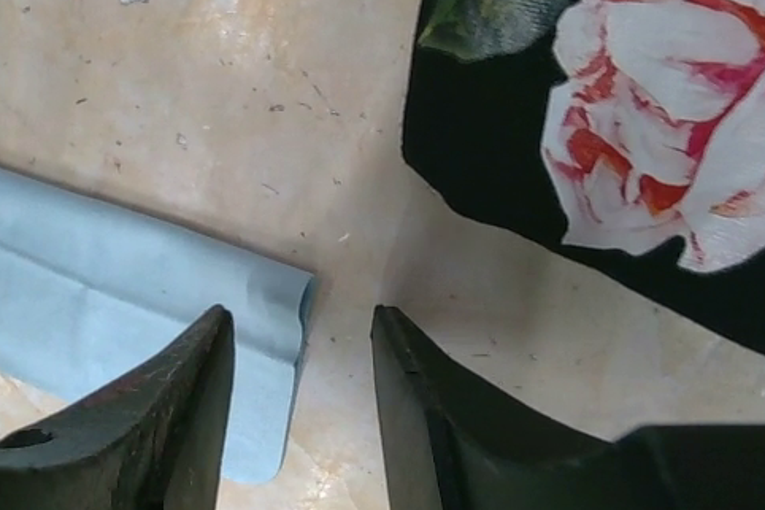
- does the gripper need to shift right to line up with the small light-blue cloth located at (59,289)
(1) Yes
(2) No
- 2
- How far in the gripper's pointing direction does the small light-blue cloth located at (59,289) lie beyond the fingertips?
(1) 9.0 centimetres
(2) 2.8 centimetres
(3) 1.6 centimetres
(4) 5.1 centimetres
- 2
